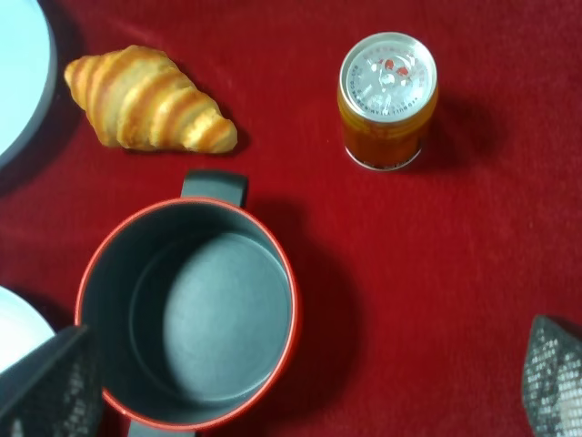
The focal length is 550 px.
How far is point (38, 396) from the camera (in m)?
0.086
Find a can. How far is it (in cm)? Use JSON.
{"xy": [388, 86], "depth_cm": 35.2}
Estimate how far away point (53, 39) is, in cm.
47.0
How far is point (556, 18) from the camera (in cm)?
44.1
